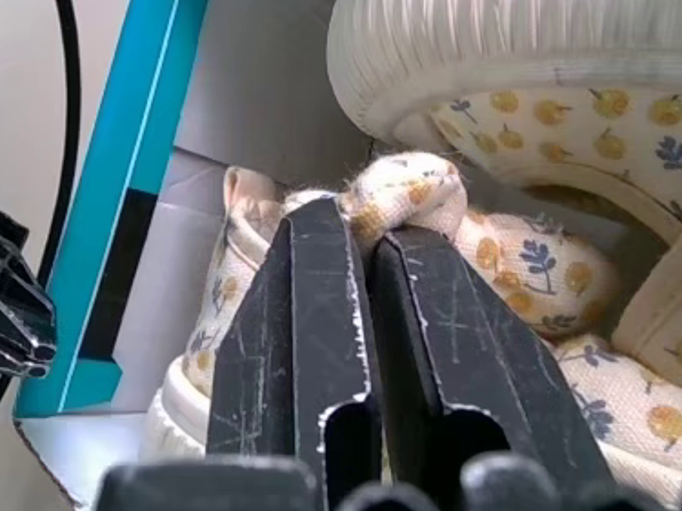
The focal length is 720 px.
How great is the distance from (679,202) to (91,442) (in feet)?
0.388

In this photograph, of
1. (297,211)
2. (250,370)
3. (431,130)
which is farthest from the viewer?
(431,130)

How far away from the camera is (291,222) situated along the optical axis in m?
0.089

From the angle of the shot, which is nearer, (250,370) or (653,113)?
(250,370)

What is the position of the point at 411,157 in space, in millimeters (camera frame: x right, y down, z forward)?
(11, -15, 108)

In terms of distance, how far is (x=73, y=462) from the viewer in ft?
0.464

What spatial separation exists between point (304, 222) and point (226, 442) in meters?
0.035

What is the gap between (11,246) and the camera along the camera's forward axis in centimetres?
18.5

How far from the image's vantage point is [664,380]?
0.102 meters

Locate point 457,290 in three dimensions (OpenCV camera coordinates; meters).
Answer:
(0.013, 0.004, 0.080)

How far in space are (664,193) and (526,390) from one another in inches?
2.09

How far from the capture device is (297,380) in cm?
6.2

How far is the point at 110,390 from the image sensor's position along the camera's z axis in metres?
0.157

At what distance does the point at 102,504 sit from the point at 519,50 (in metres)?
0.082

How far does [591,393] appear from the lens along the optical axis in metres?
0.102

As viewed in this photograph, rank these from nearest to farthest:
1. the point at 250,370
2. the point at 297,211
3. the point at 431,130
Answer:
the point at 250,370, the point at 297,211, the point at 431,130

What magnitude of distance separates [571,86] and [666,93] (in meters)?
0.012

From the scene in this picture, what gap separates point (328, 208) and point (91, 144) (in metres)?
0.073

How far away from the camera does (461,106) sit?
0.380 ft

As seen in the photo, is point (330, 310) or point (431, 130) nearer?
point (330, 310)

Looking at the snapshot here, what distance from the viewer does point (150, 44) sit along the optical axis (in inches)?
5.92

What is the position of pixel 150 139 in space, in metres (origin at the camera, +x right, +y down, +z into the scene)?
(-0.042, -0.026, 0.154)

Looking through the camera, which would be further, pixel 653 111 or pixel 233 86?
pixel 233 86
